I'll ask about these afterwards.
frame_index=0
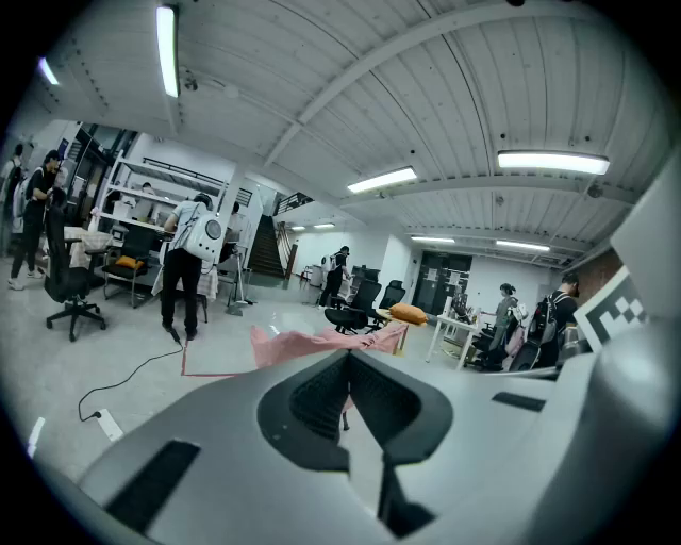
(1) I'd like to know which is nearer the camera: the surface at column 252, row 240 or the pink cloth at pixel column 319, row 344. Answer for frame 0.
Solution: The pink cloth at pixel column 319, row 344.
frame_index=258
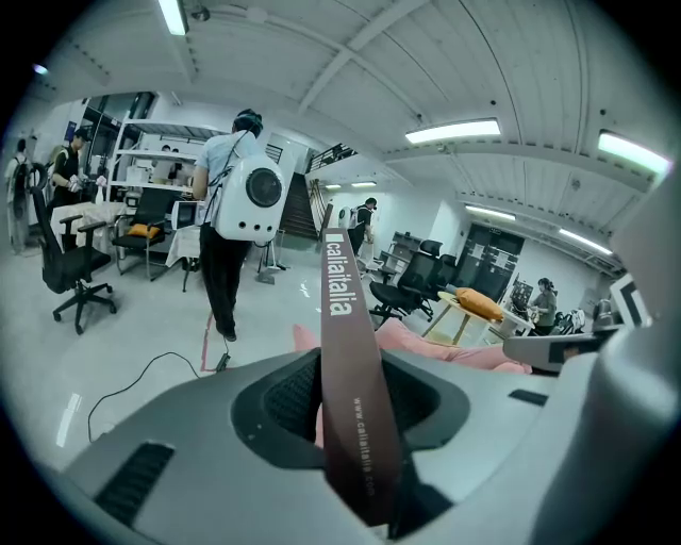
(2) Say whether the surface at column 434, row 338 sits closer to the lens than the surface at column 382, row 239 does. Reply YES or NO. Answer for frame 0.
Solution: YES.
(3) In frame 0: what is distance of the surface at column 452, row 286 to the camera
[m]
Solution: 4.68 meters.
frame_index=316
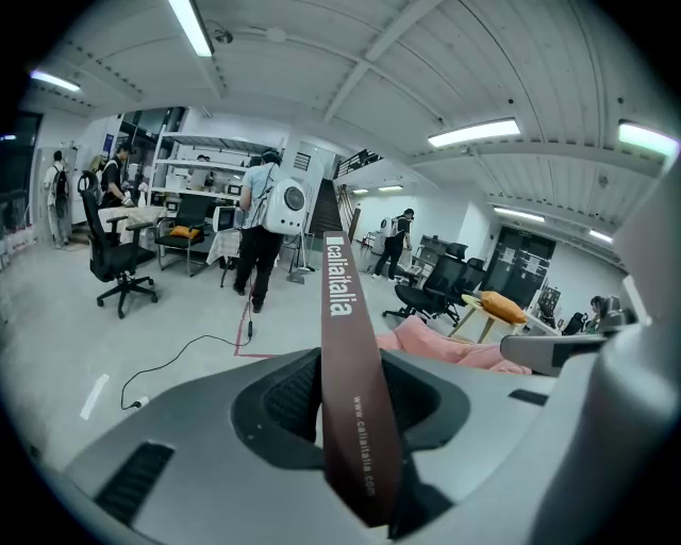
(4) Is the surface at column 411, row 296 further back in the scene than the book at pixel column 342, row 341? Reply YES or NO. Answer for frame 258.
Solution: YES.
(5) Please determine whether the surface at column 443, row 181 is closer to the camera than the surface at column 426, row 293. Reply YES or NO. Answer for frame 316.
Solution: NO.
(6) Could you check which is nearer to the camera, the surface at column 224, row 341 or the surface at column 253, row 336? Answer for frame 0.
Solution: The surface at column 253, row 336.
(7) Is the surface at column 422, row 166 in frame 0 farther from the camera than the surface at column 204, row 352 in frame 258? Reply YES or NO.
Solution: YES.
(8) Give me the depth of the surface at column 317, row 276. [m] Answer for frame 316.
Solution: 2.76 meters.
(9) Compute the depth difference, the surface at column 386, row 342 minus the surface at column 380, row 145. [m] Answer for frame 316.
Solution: -1.85 meters.
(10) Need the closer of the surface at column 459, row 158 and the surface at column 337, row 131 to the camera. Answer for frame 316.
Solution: The surface at column 459, row 158.
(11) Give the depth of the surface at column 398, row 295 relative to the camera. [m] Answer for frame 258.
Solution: 1.77 meters.
